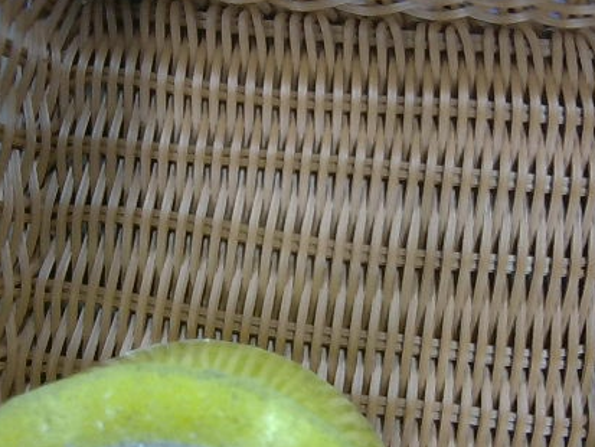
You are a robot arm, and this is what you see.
**Question:** Report the depth value at the spot at (480, 189). Give it in centimetres. Number only.
**Answer:** 19.6

**Question:** So how far away from us is the spot at (236, 316) in this picture? Give it in centimetres. Number only.
**Answer:** 20.0

**Question:** Estimate the distance that separates the spot at (38, 299) and the spot at (319, 42). Give it in centimetres. Number only.
**Answer:** 11.6

**Question:** What's the camera depth reading for the spot at (226, 235)? Give it in centimetres. Number only.
**Answer:** 20.4

**Question:** How much distance lies between the spot at (277, 263) and the spot at (65, 146), point to point? Give it in centimetres. Number only.
**Answer:** 7.5

**Question:** distance camera the spot at (38, 299)
Give it in centimetres. Number only.
**Answer:** 20.7

